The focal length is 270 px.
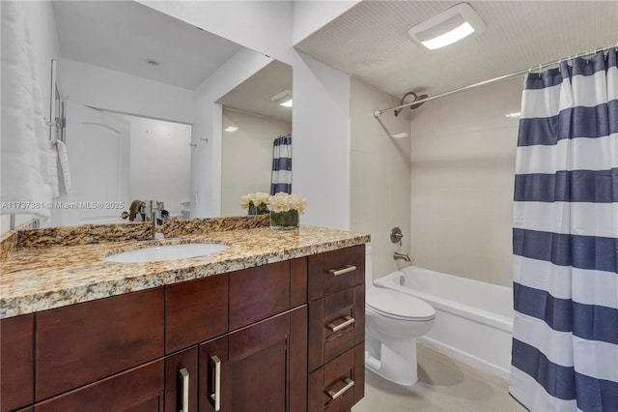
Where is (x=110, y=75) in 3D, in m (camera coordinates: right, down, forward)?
(-0.83, -0.54, 1.11)

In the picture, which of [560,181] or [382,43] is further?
[382,43]

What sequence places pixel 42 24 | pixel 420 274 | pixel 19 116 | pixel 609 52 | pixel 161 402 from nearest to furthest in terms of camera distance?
pixel 19 116 < pixel 161 402 < pixel 42 24 < pixel 609 52 < pixel 420 274

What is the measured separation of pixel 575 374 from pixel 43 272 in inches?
82.7

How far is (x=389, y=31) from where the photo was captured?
162cm

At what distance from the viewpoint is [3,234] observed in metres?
0.79

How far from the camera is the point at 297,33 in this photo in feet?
5.70

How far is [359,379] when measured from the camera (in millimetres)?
1189

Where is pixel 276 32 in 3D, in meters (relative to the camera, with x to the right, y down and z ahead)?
(-0.21, -1.10, 1.69)

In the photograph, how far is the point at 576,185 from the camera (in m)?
1.30

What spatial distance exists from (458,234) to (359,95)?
62.0 inches

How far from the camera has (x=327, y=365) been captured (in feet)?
3.42

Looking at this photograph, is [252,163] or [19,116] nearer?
[19,116]

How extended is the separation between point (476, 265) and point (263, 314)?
7.46ft

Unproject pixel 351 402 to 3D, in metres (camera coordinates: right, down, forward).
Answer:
(0.18, 0.85, 1.14)

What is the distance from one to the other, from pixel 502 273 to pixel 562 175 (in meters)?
1.19

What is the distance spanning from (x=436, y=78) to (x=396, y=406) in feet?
7.88

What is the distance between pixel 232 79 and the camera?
1.48 meters

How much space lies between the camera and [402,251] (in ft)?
8.84

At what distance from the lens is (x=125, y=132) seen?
115 cm

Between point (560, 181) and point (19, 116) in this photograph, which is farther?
point (560, 181)

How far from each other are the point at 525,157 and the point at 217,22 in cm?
184

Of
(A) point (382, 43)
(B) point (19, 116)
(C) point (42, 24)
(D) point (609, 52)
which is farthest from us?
(A) point (382, 43)
